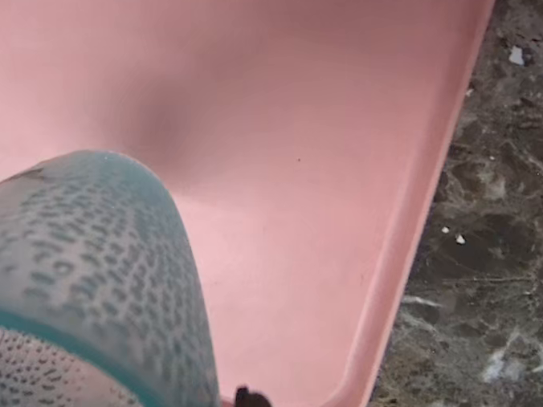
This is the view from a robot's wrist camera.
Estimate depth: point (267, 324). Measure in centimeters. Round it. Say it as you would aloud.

twenty-six centimetres

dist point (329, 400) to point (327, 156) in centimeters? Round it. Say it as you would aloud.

eleven centimetres

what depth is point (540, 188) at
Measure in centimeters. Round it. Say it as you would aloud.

twenty-six centimetres

